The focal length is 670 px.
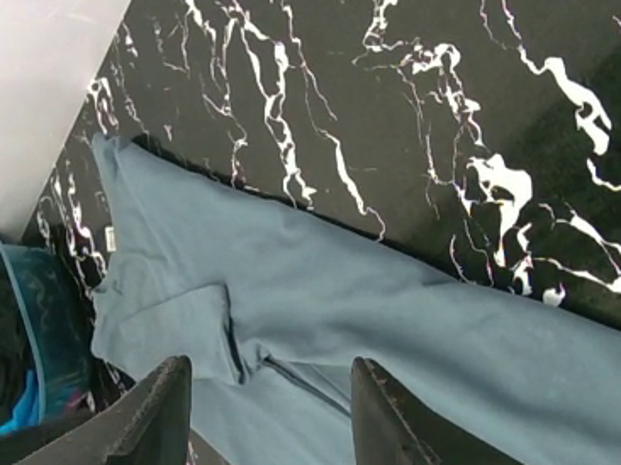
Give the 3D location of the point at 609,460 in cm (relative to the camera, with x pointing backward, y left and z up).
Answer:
(-30.9, -14.0, -10.7)

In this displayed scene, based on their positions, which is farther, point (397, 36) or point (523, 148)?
point (397, 36)

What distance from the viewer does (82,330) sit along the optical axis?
75.4 centimetres

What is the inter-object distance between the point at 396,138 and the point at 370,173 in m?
0.029

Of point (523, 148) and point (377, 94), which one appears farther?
point (377, 94)

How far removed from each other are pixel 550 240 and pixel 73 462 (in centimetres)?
28.6

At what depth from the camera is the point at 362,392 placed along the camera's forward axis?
129mm

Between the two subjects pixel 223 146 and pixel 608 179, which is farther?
pixel 223 146

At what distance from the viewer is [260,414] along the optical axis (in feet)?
1.677

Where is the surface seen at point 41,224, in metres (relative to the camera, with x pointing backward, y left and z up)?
(-0.835, 0.344, 0.010)

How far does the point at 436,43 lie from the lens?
0.368 m

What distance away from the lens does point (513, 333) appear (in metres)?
0.343

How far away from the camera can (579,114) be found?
0.313m

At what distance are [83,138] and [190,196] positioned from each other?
23.3 centimetres

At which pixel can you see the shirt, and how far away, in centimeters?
(267, 372), 49.4 centimeters

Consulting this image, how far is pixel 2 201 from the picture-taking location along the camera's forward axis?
0.799 m

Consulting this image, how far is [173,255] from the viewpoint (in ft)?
1.905

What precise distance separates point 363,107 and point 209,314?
0.721 ft
